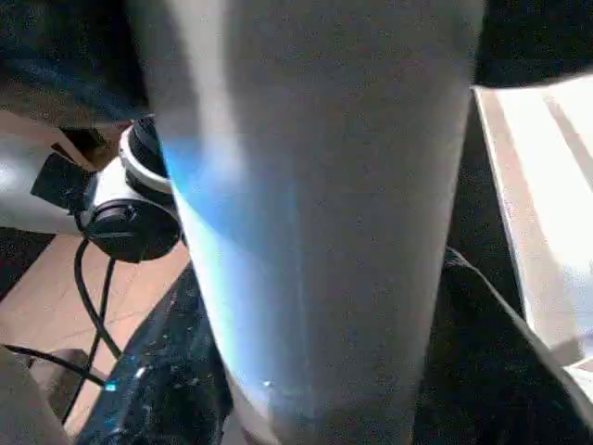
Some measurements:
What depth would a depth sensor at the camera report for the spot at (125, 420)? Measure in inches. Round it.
2
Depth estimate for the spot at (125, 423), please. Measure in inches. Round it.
2
